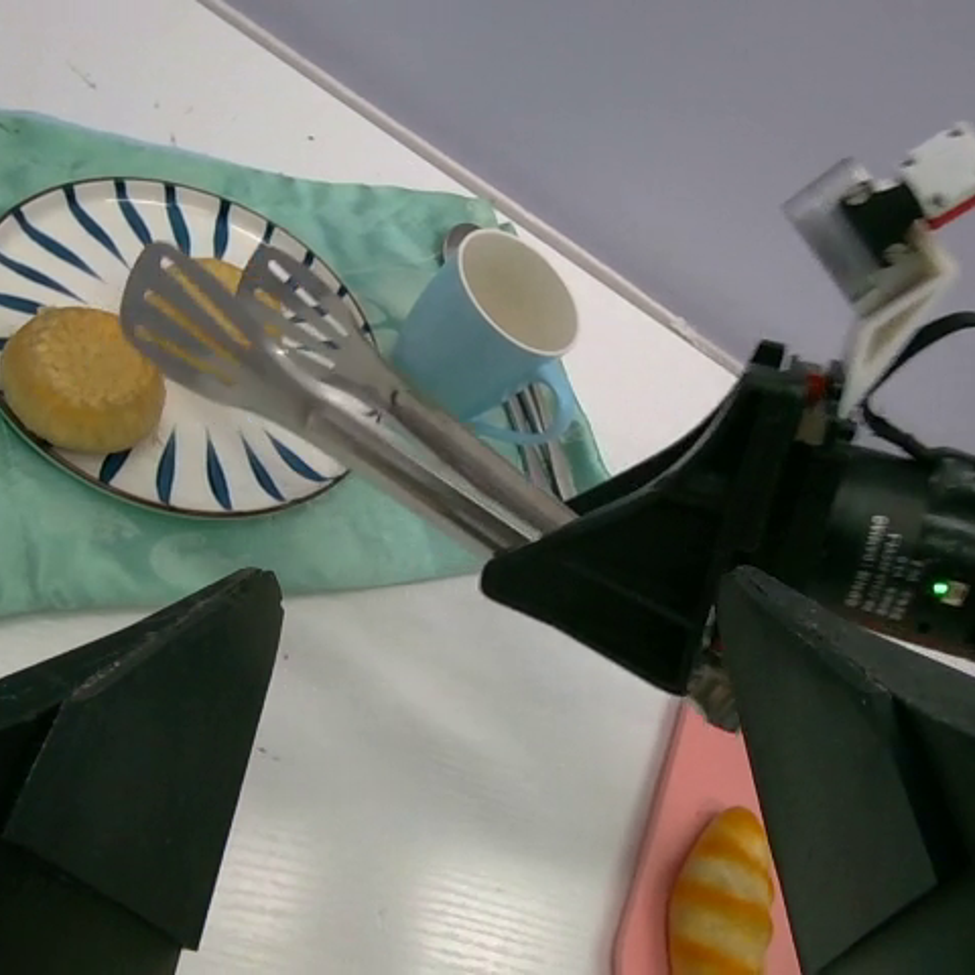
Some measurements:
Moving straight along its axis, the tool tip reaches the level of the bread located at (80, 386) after 15.7cm.
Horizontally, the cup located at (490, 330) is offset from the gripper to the left.
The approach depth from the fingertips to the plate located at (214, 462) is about 17.4cm.
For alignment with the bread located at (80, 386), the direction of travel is left.
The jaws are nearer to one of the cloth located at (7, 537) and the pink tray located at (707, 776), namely the cloth.
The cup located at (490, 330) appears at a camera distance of 40.7cm.
